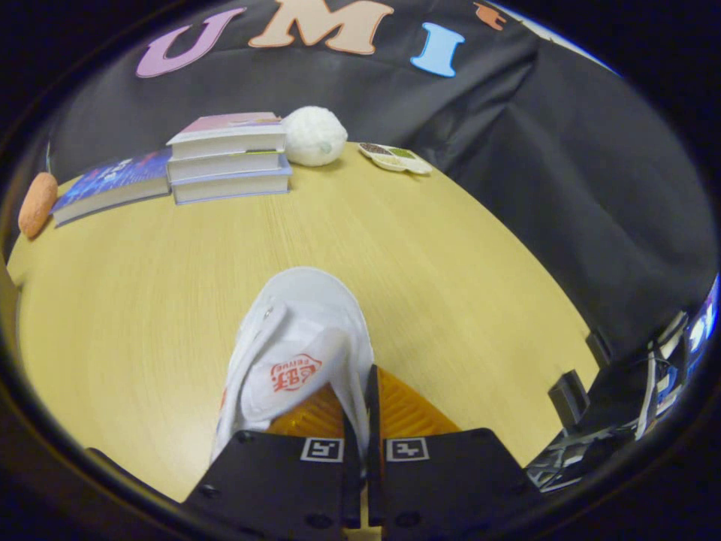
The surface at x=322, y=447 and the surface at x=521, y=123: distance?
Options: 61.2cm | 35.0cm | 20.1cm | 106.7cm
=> 106.7cm
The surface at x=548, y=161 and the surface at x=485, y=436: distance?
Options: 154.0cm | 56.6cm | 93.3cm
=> 93.3cm
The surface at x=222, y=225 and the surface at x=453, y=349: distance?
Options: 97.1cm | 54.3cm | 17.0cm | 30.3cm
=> 30.3cm
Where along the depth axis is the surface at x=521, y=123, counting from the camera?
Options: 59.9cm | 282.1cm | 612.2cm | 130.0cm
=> 59.9cm
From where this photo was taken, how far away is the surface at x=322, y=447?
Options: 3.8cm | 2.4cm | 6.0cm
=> 6.0cm
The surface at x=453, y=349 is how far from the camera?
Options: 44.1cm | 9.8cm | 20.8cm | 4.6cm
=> 20.8cm
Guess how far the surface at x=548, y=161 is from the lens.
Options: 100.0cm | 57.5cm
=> 57.5cm
